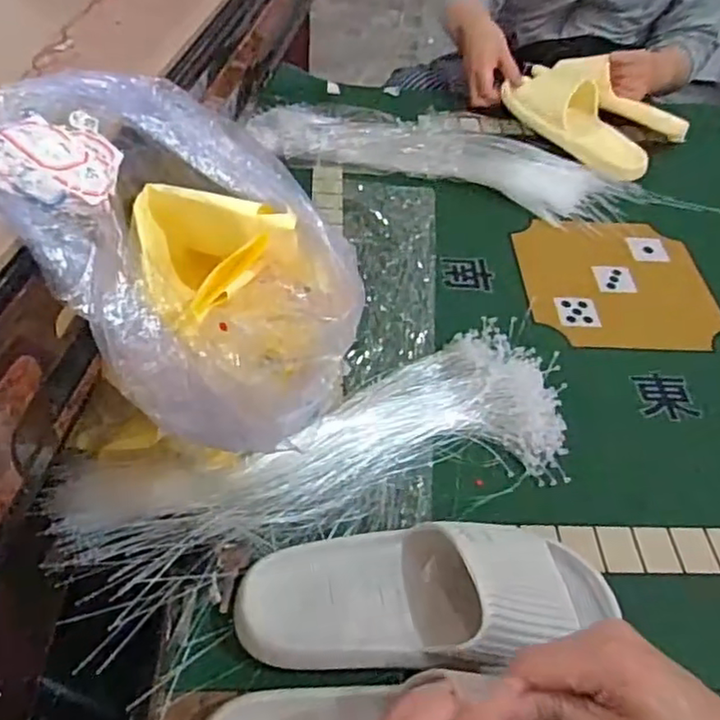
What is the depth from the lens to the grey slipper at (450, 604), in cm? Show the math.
Edges: (233, 606), (616, 599)
Real size across the view ≈ 25.5 cm
Apparent size = √((616 - 233)² + (606 - 599)²) = 383 px
Focal length ≈ 640 px
Depth = focal length × real size / apparent size = 640 × 25.5 / 383 = 42.6 cm
